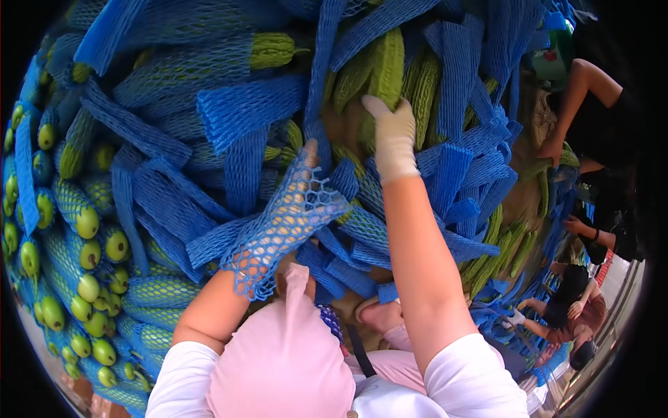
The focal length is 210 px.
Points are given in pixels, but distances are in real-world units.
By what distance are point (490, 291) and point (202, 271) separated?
1.01 m

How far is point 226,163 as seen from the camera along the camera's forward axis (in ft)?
0.92

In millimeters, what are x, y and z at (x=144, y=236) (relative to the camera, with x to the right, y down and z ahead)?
(-325, 62, 279)

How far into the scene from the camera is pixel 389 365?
0.33 meters

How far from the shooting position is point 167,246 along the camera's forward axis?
0.28m

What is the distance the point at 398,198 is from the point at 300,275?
7.36 inches

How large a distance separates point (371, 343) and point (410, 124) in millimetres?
729

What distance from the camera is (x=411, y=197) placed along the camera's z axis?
0.25m

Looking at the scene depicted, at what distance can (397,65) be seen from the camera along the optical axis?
0.25m

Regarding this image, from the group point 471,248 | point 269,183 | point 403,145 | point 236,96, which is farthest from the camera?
point 471,248

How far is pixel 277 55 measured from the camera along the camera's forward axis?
0.20 m

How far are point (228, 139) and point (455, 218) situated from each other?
469 mm

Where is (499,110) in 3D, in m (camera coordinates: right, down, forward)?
(0.469, -0.247, 0.392)

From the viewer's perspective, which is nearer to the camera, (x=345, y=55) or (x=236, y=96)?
(x=236, y=96)

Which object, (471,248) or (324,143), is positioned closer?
(324,143)

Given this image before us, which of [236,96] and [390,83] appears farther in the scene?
[390,83]

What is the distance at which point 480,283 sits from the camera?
495mm

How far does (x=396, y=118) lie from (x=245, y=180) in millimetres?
235

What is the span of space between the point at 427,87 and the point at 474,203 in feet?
0.83

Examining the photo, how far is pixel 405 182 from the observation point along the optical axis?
9.91 inches

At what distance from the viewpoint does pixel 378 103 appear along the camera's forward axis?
0.866 feet

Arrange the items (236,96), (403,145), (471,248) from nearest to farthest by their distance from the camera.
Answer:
1. (236,96)
2. (403,145)
3. (471,248)

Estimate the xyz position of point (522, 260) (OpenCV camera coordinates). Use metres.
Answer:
(0.899, 0.263, 0.629)
